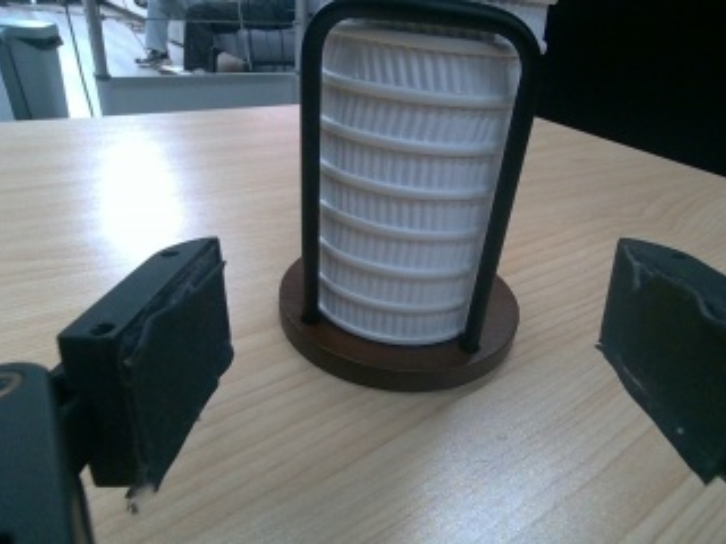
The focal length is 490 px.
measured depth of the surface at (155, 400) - 7.8 cm
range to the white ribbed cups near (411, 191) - 15.8 cm
